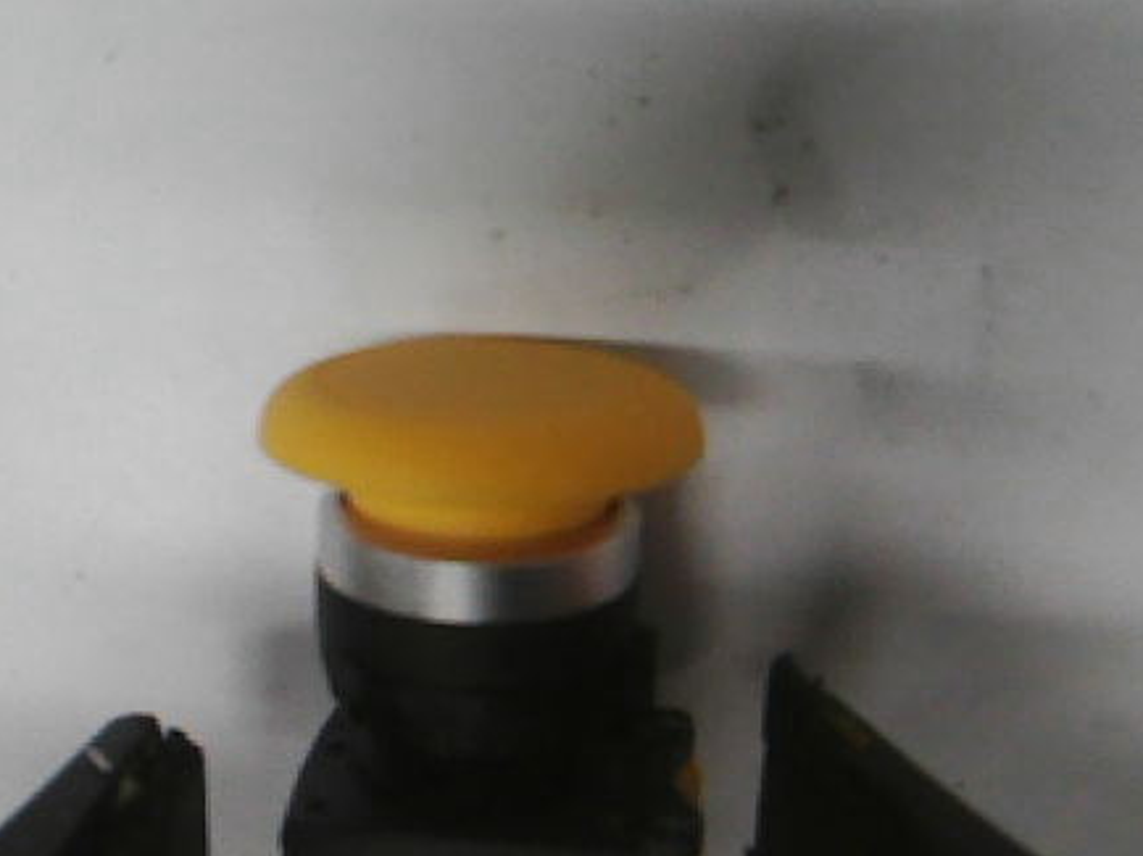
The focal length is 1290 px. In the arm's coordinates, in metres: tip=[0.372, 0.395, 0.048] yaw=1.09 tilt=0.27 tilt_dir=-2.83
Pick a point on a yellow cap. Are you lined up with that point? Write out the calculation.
Yellow cap: pixel (470, 446)
Going straight down, the gripper lands at: (481, 804)
Offset right in the image ≈ 0.002 m
Offset up in the image ≈ 0.034 m
Image right, in the arm's axes = (cos(yaw), sin(yaw)) = (cos(1.09), sin(1.09)) = (0.462, 0.887)
Image up, in the arm's axes = (-sin(yaw), cos(yaw)) = (-0.887, 0.462)
Move = offset right · image right + offset up · image up = 0.002 · (0.462, 0.887) + 0.034 · (-0.887, 0.462) = (-0.029, 0.017) m
Goal = tip + move = (0.372, 0.395) + (-0.029, 0.017) = (0.343, 0.412) m
Distance to move = √((-0.029)² + 0.017²) = 0.034 m
Lined up (within 0.02 m)? 0.034 ≥ 0.02, so no
